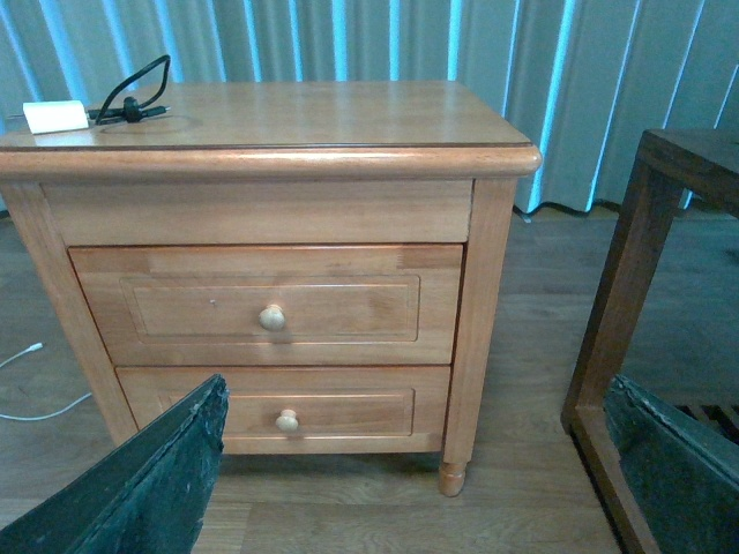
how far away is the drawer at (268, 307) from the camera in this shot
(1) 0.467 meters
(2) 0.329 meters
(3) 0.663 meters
1
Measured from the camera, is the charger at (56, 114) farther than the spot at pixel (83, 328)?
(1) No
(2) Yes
1
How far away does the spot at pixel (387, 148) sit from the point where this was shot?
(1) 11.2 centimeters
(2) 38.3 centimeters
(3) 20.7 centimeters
2
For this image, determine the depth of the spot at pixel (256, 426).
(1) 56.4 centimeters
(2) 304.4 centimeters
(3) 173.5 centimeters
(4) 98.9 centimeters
1
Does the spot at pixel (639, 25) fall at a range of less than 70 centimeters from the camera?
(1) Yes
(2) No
2
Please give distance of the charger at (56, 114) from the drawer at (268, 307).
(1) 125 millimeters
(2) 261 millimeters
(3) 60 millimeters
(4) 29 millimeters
2
